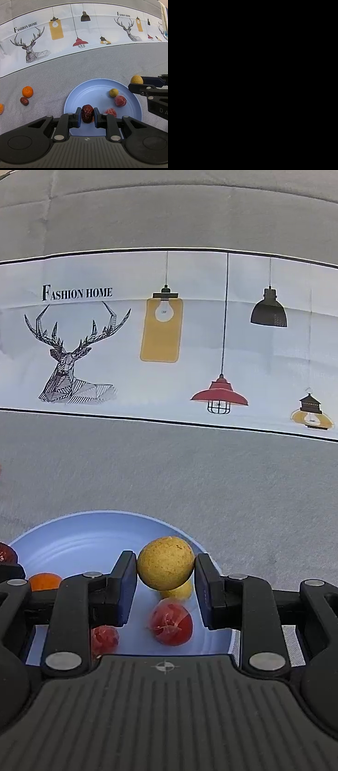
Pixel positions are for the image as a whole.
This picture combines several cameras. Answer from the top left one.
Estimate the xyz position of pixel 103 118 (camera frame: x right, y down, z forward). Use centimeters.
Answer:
(2.2, 4.0, 10.8)

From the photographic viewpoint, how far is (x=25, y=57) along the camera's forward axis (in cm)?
38.8

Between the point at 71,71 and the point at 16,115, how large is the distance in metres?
0.241

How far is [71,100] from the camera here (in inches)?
9.77

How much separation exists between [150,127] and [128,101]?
208 mm

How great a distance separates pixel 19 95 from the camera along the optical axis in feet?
0.888

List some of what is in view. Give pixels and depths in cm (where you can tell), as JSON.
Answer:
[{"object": "white printed band", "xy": [78, 32]}, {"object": "blue plate", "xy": [91, 89], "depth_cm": 28.1}, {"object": "grey cloth", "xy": [45, 84], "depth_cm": 30.4}, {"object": "wrinkled dark red date", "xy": [87, 114], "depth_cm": 14.2}]

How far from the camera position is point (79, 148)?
0.160ft

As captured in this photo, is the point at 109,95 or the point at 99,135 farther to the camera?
the point at 109,95

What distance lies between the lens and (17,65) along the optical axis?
1.193 ft

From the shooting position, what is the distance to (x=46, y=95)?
0.274 metres

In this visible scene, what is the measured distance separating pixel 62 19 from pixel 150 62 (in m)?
0.503

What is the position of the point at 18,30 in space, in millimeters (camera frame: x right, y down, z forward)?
(-334, -274, 347)

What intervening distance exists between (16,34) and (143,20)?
90.4 centimetres

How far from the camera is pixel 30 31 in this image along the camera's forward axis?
1.256ft

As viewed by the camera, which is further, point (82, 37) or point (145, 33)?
point (145, 33)

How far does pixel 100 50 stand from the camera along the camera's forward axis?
431mm

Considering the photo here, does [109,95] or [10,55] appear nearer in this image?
[109,95]
